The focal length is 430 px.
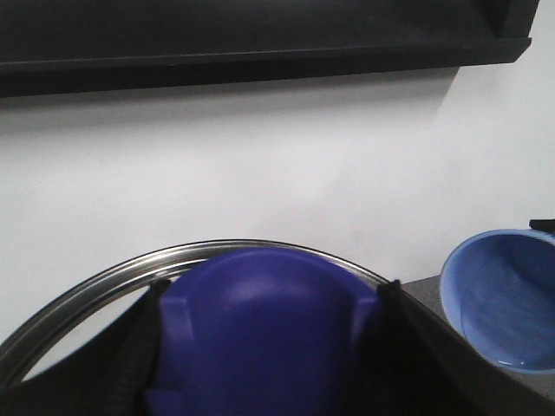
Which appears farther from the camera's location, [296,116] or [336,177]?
[336,177]

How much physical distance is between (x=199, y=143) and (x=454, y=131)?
294 millimetres

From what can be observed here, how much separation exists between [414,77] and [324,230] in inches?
7.46

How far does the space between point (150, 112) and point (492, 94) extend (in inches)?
14.75

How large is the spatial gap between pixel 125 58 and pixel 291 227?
0.255 m

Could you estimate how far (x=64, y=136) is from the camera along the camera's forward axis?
348 mm

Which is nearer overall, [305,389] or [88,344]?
[88,344]

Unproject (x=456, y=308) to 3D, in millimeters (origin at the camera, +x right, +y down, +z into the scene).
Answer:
(111, 73, 268)

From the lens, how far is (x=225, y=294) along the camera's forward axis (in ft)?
0.364

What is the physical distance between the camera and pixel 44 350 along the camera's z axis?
76 millimetres

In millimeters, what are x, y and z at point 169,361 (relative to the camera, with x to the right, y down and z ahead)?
(-24, 38, 95)

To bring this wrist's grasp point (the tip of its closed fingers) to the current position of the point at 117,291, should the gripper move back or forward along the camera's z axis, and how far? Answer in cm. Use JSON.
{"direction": "forward", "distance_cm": 4.3}

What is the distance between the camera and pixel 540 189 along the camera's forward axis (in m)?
0.593

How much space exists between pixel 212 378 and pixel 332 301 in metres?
0.035

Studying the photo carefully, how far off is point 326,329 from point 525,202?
584 millimetres

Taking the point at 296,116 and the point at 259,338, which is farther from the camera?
the point at 296,116

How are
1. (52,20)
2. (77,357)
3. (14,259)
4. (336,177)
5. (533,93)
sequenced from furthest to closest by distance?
(533,93), (336,177), (14,259), (52,20), (77,357)

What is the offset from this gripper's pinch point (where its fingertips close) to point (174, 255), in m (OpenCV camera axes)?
(-0.042, -0.007, 0.059)

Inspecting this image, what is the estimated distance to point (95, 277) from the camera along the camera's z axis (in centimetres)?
15.9

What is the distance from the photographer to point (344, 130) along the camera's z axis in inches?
17.32

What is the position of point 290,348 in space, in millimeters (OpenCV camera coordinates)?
(3, 41, 111)

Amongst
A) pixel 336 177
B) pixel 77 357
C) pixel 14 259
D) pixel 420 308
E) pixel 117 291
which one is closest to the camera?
pixel 77 357

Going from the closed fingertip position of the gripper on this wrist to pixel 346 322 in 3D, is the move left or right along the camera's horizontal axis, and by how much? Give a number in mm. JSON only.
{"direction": "right", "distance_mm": 18}

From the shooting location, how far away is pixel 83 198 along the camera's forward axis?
374 millimetres

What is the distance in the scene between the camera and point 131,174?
14.96 inches

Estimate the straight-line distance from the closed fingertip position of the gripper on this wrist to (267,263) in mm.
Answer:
14

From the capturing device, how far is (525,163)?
22.00 inches
